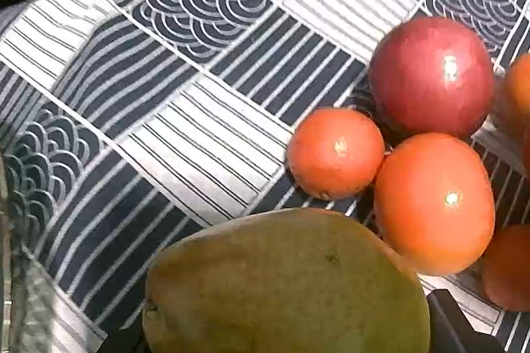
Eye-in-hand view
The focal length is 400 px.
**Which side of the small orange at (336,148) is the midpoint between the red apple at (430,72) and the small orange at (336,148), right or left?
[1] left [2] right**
2

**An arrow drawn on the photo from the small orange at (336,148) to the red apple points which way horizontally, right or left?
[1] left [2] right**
2

